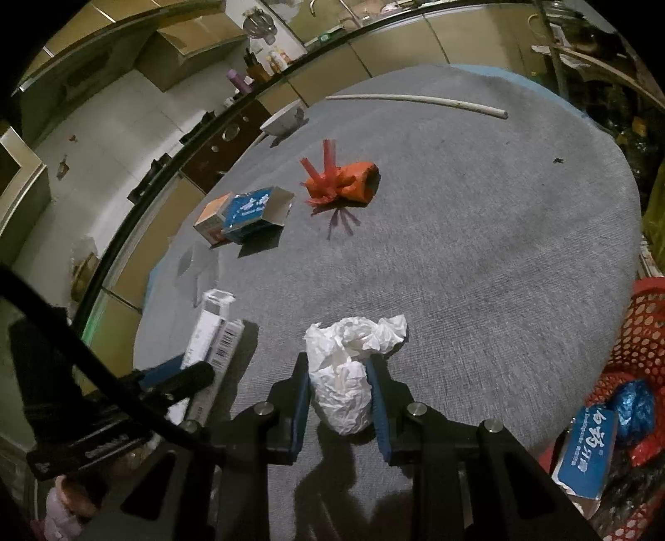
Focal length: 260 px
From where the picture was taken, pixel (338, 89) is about 43.5 inches away.
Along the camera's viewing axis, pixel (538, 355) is 3.3 inches out.
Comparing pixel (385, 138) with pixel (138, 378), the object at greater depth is pixel (385, 138).
